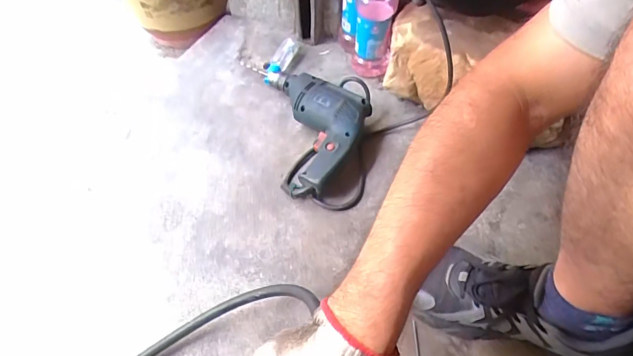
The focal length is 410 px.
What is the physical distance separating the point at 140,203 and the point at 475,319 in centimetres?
50.6

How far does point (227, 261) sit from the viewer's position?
0.590m

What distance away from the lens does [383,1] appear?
2.353ft

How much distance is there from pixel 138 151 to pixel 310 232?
0.343 m

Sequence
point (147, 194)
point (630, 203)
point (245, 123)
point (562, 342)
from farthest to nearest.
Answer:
point (245, 123) > point (147, 194) > point (562, 342) > point (630, 203)

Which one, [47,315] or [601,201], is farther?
[47,315]

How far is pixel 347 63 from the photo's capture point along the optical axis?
2.844ft

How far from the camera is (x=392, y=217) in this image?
29.8cm

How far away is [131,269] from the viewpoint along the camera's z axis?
0.587 m

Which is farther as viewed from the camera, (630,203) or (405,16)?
(405,16)

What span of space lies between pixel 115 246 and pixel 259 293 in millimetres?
252

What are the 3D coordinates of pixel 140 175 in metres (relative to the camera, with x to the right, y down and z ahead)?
(-0.293, -0.005, 0.684)

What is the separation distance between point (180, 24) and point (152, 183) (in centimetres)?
45.7

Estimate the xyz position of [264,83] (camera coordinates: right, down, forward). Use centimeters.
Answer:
(-10.0, -18.3, 80.0)

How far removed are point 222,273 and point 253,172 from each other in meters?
0.179

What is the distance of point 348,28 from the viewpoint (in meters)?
0.838

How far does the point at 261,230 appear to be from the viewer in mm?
615

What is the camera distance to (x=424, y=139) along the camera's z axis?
312mm

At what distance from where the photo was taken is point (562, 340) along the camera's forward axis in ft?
1.384

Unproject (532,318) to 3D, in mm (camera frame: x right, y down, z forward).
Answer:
(230, 149, 437)

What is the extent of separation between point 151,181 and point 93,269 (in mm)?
160

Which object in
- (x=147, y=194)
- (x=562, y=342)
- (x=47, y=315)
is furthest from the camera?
(x=147, y=194)

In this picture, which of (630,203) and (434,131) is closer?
(630,203)
